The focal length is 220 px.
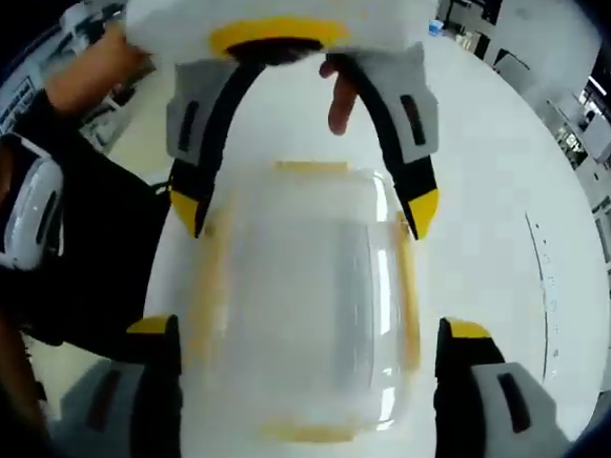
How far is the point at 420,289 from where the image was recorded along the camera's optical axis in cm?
20.6

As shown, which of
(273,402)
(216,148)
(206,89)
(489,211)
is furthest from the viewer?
(489,211)

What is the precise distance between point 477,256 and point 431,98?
0.759 feet

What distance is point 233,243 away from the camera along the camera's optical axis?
0.775 feet

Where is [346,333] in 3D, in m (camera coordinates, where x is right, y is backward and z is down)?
(0.039, -0.191, 0.099)

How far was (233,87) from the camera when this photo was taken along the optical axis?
82mm

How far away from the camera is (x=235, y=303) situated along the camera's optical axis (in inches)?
8.14

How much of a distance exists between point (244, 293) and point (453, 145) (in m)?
0.395

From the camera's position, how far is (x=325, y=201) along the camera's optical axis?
0.257 metres

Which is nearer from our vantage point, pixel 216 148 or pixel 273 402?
pixel 216 148

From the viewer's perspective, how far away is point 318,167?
280mm

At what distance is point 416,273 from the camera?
21.4cm

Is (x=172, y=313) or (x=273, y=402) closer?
(x=273, y=402)

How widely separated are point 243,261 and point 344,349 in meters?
0.136

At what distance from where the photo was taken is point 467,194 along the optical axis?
0.848 ft

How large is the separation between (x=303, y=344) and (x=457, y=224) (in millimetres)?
234

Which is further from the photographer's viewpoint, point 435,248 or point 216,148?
point 435,248

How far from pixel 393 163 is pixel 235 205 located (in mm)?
202

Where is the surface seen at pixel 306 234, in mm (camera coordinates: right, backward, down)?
(1, -238, 6)

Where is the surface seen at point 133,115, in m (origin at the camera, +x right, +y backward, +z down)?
(-1.865, -1.604, -1.218)

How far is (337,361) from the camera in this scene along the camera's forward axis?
17.9cm

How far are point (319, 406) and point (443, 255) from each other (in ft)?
0.685

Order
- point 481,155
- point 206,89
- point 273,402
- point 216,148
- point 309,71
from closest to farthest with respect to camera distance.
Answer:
point 206,89 < point 216,148 < point 273,402 < point 481,155 < point 309,71
